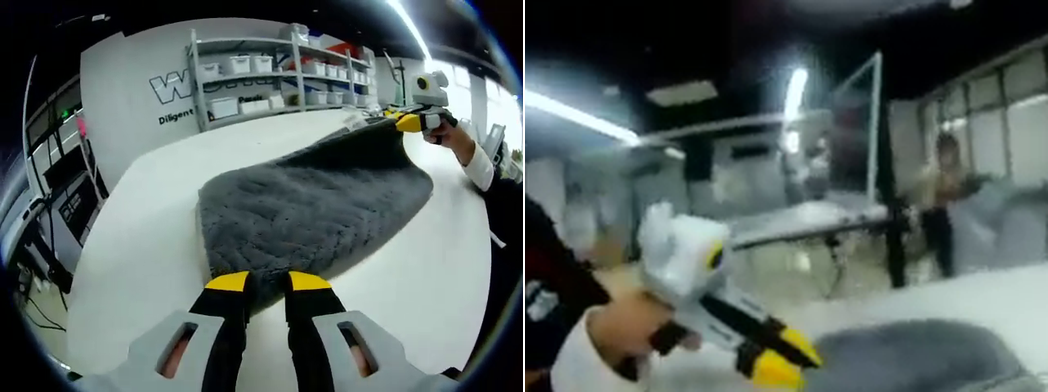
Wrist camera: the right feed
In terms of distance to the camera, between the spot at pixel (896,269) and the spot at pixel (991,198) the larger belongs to the spot at pixel (991,198).
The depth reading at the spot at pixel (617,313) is 14.6 inches.
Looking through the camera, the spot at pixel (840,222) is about 23.9 inches away.
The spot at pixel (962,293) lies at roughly 21.9 inches from the camera.
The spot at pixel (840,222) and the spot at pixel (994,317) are 10.3 inches apart.
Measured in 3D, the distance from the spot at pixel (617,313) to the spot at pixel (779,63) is 24.4 inches.
